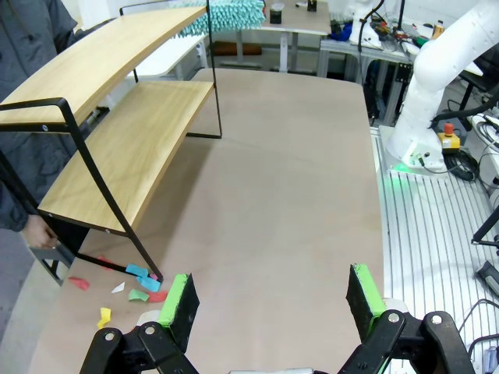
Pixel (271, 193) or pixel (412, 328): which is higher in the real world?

pixel (412, 328)

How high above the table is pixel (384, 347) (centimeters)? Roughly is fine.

37

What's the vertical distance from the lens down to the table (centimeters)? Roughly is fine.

46

